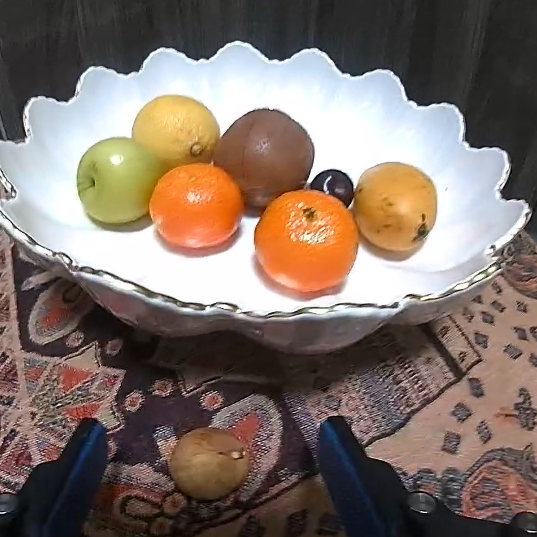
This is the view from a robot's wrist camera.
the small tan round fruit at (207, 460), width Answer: Around 2.6 cm
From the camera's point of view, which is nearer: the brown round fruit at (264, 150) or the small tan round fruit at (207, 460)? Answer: The small tan round fruit
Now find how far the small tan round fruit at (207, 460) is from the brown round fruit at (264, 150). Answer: Around 15.6 cm
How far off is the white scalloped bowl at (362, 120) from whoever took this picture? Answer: Around 25.8 cm
